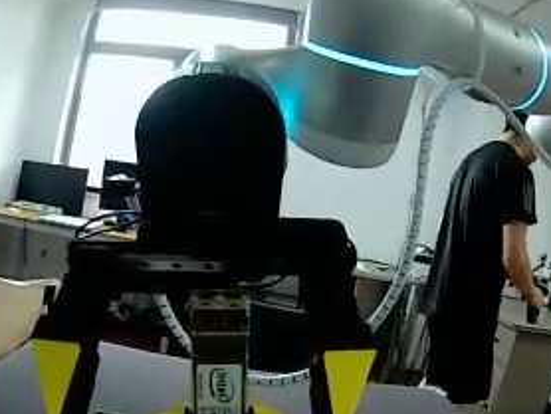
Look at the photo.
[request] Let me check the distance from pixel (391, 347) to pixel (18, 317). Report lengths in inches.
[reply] 91.7 inches or so.
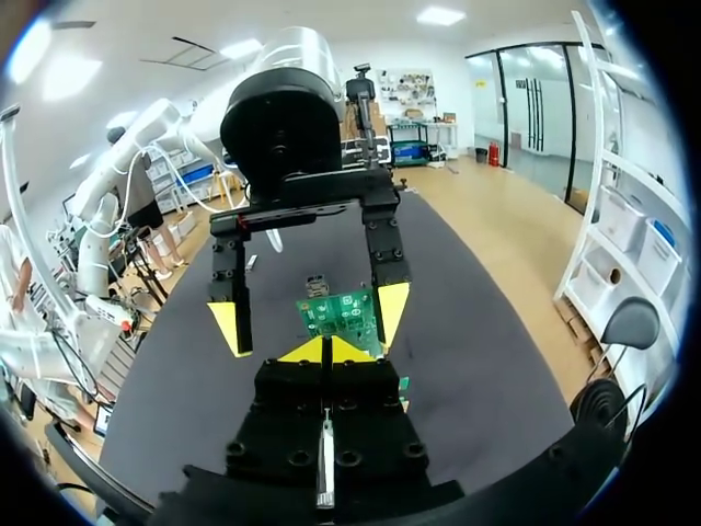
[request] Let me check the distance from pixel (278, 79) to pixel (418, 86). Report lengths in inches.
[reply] 176.9 inches or so.
